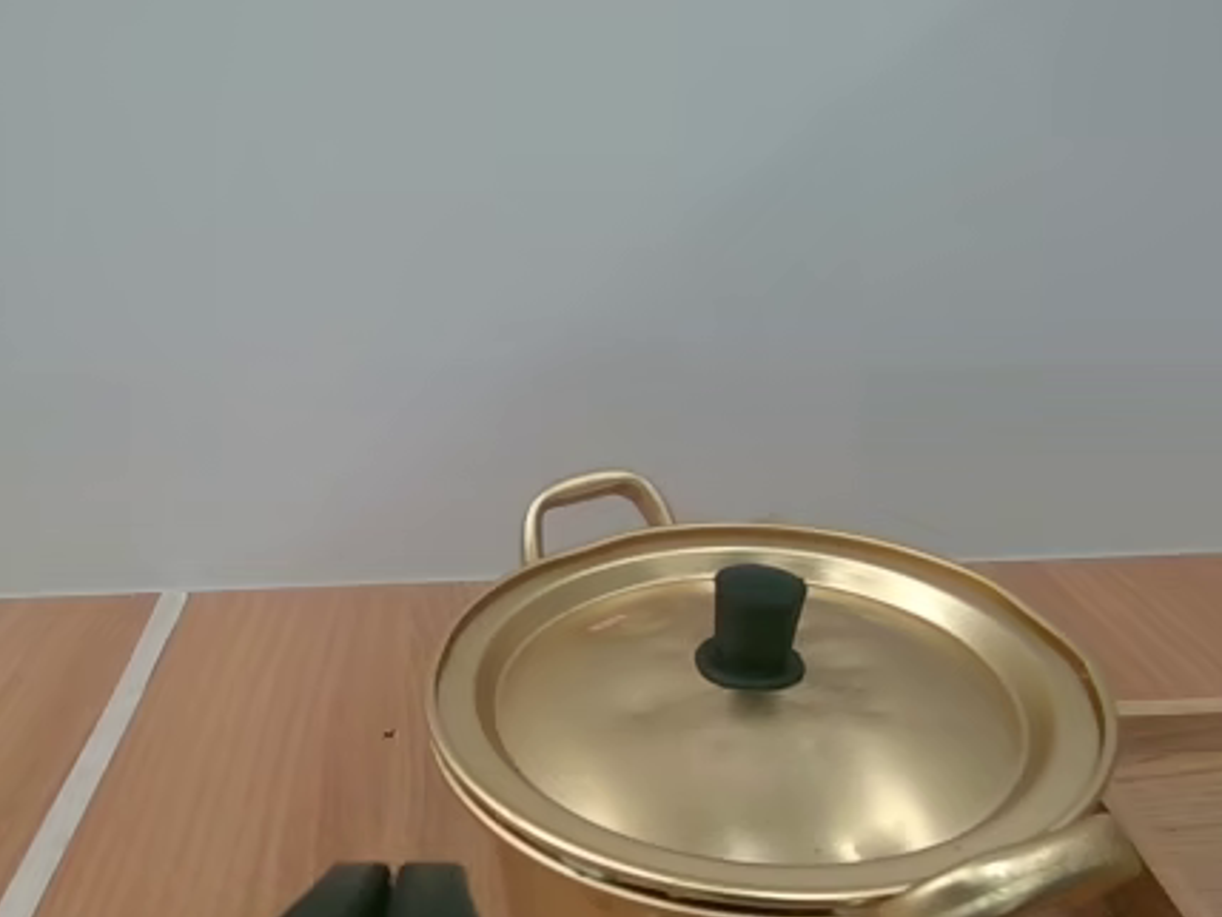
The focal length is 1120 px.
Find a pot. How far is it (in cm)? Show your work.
Position in the image: (770, 764)
Opposite edges: (429, 701), (1114, 885)
Apparent size = sqrt((1114 - 429)**2 + (885 - 701)**2) = 709 px
Real size ~ 16.0 cm
Distance from the camera = focal length * real size / apparent size = 1120 * 16.0 / 709 = 25.3 cm
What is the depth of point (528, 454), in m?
0.474
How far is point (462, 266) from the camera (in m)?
0.432
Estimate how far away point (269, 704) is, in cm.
42.5
